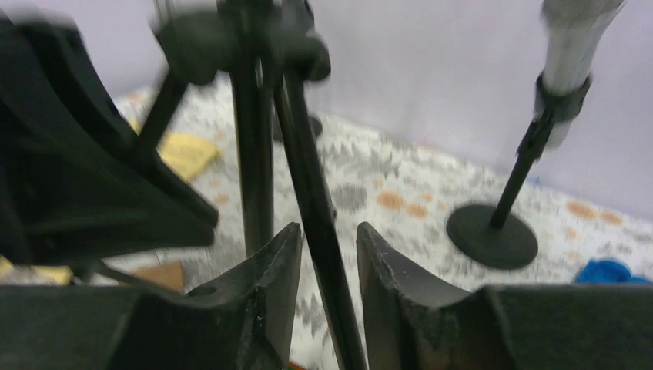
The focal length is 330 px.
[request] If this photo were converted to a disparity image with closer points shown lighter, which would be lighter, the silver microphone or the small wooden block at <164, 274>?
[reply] the silver microphone
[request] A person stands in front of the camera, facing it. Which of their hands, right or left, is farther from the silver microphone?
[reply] right
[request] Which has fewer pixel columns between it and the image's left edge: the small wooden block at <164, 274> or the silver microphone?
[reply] the small wooden block
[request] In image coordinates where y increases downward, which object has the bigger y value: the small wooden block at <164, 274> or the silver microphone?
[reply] the small wooden block
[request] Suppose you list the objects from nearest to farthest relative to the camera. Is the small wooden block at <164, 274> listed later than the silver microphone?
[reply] yes
